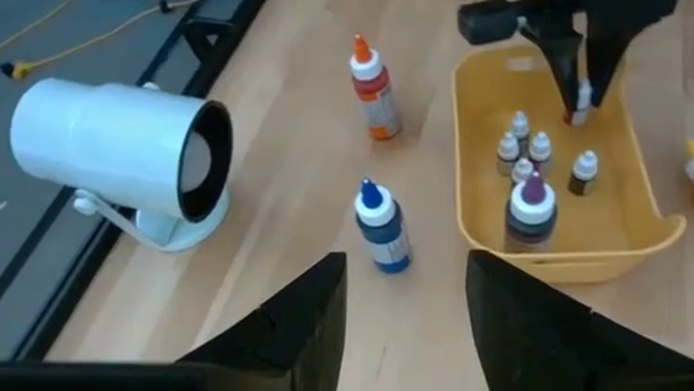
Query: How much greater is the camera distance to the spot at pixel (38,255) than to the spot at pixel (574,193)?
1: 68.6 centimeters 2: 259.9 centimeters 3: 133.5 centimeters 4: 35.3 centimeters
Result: 3
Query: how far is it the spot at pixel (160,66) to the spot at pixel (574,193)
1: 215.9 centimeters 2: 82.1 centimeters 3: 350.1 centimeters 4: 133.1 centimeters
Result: 1
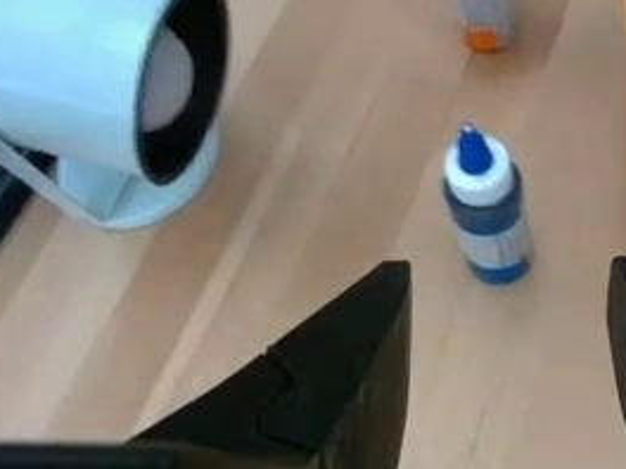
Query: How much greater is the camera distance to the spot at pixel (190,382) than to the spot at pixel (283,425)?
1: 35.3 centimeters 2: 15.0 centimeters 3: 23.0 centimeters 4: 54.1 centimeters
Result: 1
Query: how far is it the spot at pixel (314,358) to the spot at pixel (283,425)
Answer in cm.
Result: 1.3 centimeters
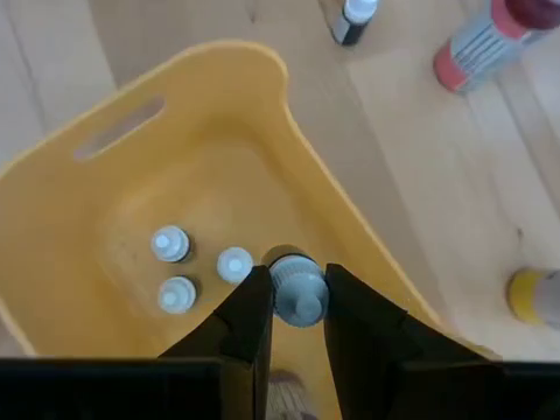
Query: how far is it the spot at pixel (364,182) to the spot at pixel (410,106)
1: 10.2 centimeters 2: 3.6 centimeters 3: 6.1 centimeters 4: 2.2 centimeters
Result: 3
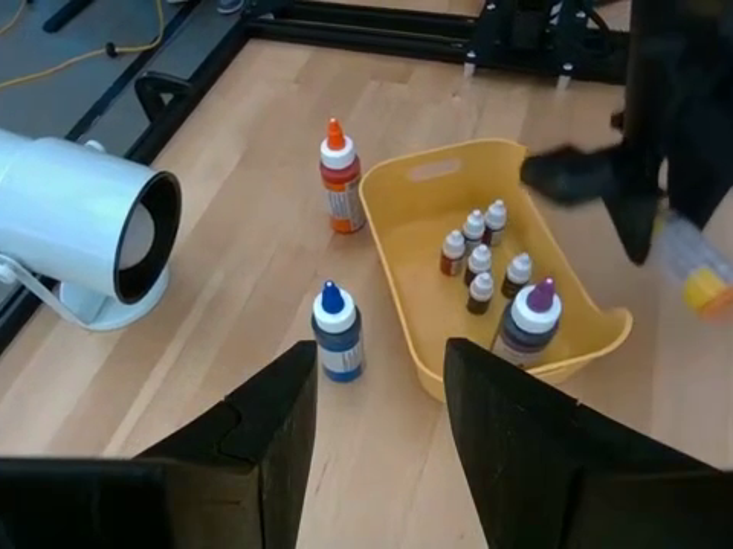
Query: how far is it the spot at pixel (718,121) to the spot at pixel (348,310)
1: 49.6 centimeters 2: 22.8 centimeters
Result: 2
